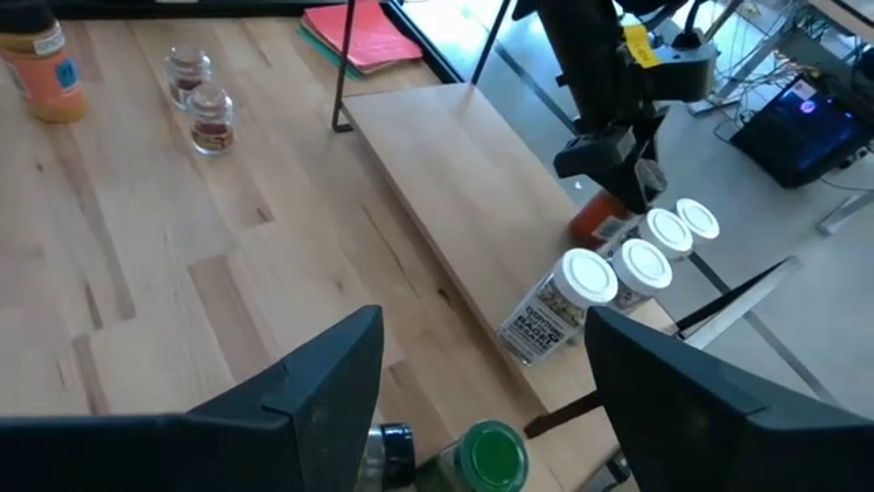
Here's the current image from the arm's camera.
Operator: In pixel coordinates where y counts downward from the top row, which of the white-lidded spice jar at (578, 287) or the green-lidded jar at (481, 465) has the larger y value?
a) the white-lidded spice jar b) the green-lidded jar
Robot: b
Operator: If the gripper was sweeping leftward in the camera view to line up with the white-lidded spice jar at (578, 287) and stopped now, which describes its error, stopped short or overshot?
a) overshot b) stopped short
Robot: a
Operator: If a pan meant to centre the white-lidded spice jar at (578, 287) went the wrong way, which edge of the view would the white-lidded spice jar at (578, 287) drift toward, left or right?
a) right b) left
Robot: a
